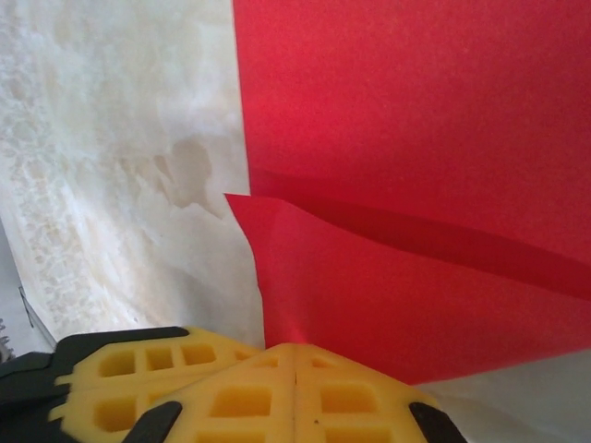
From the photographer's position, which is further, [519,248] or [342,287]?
[342,287]

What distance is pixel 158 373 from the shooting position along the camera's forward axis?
0.10 meters

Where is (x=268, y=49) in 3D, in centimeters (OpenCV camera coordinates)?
(-0.7, -4.3, 8.9)

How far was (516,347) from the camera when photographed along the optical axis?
0.07 meters

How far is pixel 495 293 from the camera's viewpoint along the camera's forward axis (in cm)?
6.8

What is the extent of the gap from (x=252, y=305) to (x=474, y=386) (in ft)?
0.24

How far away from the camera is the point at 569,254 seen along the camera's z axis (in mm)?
58

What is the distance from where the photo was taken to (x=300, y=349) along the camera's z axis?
8.6cm

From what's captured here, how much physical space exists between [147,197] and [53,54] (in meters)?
0.10

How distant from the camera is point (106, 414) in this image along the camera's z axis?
0.09 m

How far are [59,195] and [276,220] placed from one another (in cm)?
22.2

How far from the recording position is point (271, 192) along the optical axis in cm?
10.2

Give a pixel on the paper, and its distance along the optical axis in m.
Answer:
(416, 305), 0.080 m

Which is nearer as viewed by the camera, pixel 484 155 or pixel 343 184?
pixel 484 155

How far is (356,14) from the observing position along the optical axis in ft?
0.23

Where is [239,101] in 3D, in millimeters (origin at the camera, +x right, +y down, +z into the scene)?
(-16, -34, 101)

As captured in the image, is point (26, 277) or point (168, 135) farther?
point (26, 277)
